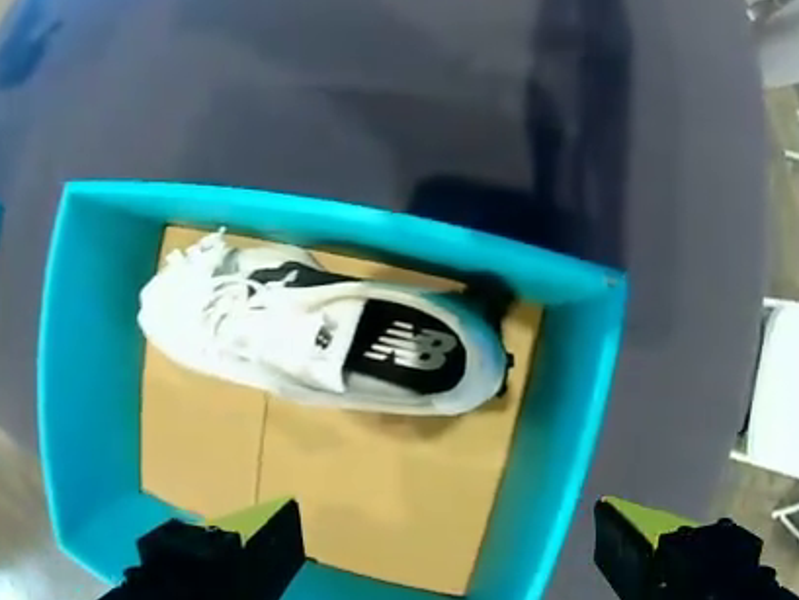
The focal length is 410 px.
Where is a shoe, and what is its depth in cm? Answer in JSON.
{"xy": [252, 317], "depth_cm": 22.8}
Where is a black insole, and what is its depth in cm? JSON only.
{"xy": [405, 348], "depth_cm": 28.5}
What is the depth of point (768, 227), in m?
0.336
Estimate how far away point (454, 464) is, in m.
0.335
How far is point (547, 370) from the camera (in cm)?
28.5
